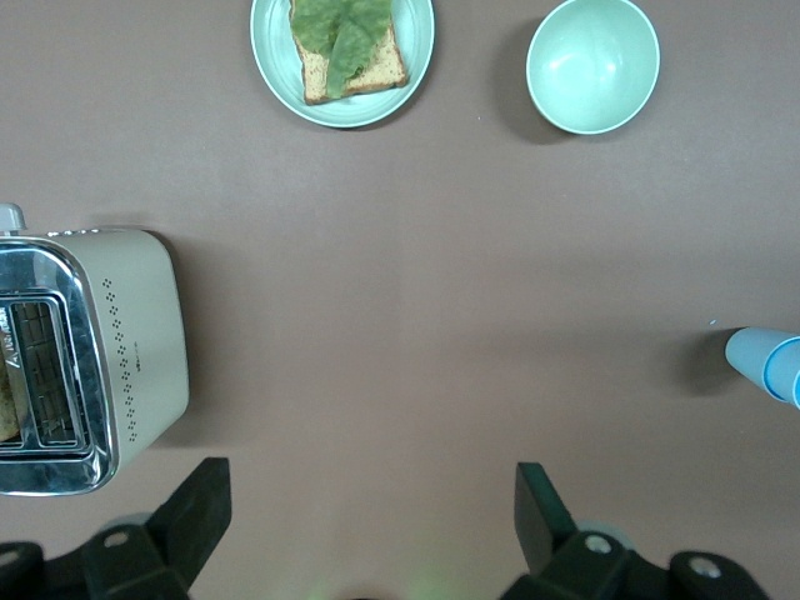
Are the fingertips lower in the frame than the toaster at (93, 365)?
yes
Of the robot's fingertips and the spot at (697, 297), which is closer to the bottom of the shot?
the robot's fingertips
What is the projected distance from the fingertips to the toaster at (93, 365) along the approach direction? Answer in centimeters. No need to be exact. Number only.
27
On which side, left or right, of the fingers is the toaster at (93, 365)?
left
